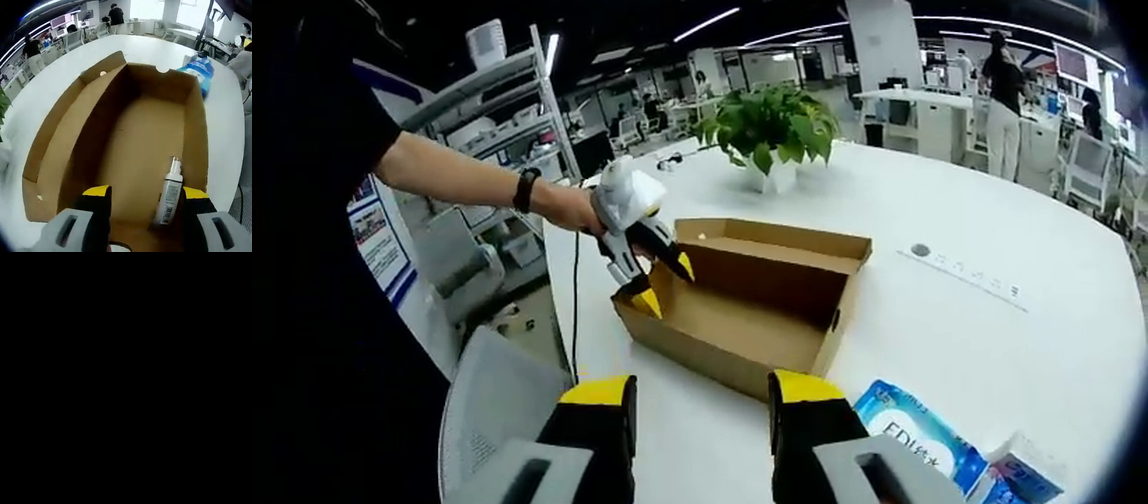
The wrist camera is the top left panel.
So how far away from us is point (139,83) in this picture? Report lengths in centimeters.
24.0 cm
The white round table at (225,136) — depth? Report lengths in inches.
7.5 in
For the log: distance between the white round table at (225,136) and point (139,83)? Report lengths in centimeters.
25.2 cm
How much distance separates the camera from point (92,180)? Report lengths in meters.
0.166 m
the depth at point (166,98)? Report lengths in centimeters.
24.7 cm
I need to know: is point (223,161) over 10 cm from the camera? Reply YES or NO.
YES
